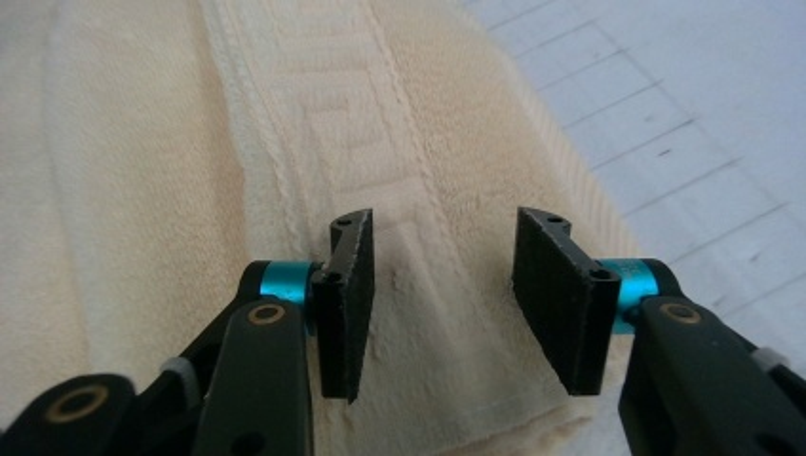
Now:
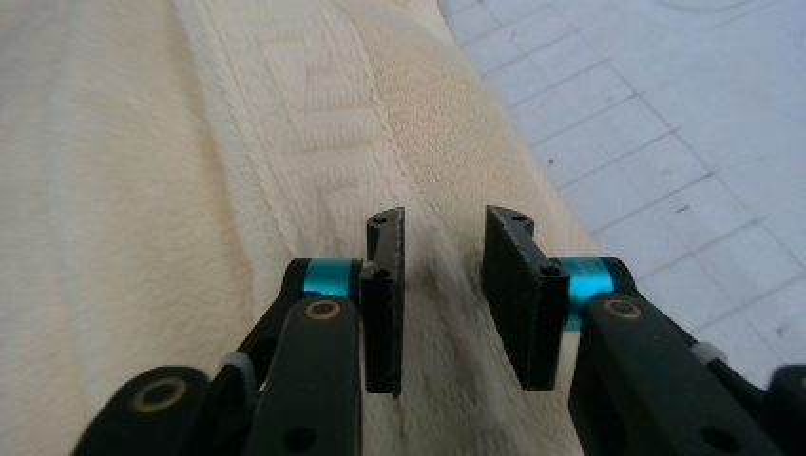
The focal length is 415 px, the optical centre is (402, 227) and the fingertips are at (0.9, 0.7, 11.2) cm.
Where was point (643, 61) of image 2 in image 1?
[628, 22]
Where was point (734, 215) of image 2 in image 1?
[713, 157]
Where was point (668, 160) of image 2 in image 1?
[650, 109]
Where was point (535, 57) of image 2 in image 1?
[525, 18]
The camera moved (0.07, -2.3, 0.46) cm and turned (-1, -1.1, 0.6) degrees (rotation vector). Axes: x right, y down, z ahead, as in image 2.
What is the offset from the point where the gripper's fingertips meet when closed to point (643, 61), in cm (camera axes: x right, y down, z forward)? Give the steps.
Same point in image 1: (628, 22)
Lens distortion: small
Corrected for the turn = (628, 22) rotated by (1, 1.1, -0.6) degrees = (638, 8)
Parallax in y = 8 - 61 = -53 px
Pixels from centre = 8 - 227 = -219 px
Depth = (focal length * move down - pixels from centre * move ahead) / parallax = (415 * (-2.3) - (-219) * 0.46) / (-53) = (-954.5 - (-100.74)) / (-53) = -853.76 / (-53) = 16.1 cm
Right of the camera: about 9.5 cm
Down from the camera: about -6.5 cm
Offset = (right, down, depth) - fingertips = (9.5, -6.5, 16.1) - (0.9, 0.7, 11.2) = (8.6, -7.2, 4.9) cm
Would the fingertips close on that exact spot? no
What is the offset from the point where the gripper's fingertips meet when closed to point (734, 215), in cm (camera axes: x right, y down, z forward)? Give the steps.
Same point in image 1: (713, 157)
Lens distortion: small
Corrected for the turn = (713, 157) rotated by (1, 1.1, -0.6) degrees = (726, 145)
Parallax in y = 145 - 215 = -70 px
Pixels from centre = 145 - 227 = -82 px
Depth = (focal length * move down - pixels from centre * move ahead) / parallax = (415 * (-2.3) - (-82) * 0.46) / (-70) = (-954.5 - (-37.72)) / (-70) = -916.78 / (-70) = 13.1 cm
Right of the camera = (x - centre x) * depth / focal length = (734 - 402) * 13.1 / 415 = 10.5 cm
Down from the camera = (y - centre y) * depth / focal length = (215 - 227) * 13.1 / 415 = -0.4 cm
Offset = (right, down, depth) - fingertips = (10.5, -0.4, 13.1) - (0.9, 0.7, 11.2) = (9.6, -1.1, 1.9) cm
Would the fingertips close on that exact spot? no
